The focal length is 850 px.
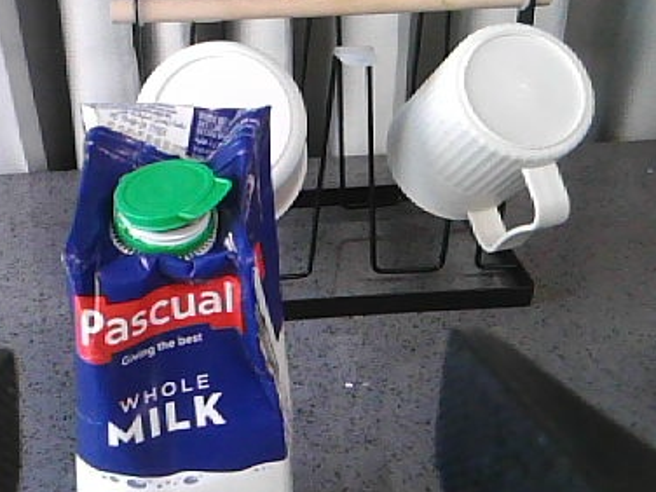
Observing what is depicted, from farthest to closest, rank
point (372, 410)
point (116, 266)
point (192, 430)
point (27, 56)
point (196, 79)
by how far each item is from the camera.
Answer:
point (27, 56), point (372, 410), point (196, 79), point (192, 430), point (116, 266)

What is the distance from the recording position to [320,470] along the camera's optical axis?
0.415 meters

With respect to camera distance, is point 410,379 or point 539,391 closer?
point 539,391

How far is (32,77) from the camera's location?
61.2 centimetres

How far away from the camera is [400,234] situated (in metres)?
0.579

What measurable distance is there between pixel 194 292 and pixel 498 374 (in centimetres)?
15.7

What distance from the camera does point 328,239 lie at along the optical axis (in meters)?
0.572

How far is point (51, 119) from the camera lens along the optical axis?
2.101 ft

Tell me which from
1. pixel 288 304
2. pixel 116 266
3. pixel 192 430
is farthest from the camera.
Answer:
pixel 288 304

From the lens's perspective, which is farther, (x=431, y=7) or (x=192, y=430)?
(x=431, y=7)

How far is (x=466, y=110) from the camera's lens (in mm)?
420

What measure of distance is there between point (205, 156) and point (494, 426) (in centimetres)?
18.5

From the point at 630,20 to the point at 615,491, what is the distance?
2.229ft

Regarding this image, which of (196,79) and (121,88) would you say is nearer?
(196,79)

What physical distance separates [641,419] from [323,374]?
159 mm

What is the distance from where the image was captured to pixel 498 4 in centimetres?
48.0

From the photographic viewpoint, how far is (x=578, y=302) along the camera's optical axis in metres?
0.533

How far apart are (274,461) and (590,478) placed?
0.200 metres

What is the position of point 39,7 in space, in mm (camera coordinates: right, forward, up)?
(-209, 595, 172)

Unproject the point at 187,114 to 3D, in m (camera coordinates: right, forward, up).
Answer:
(-0.047, 0.279, 0.044)

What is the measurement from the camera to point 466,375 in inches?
4.24

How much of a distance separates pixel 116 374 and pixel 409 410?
0.767 feet

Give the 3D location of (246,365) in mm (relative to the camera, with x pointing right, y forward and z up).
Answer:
(-24, 258, -36)
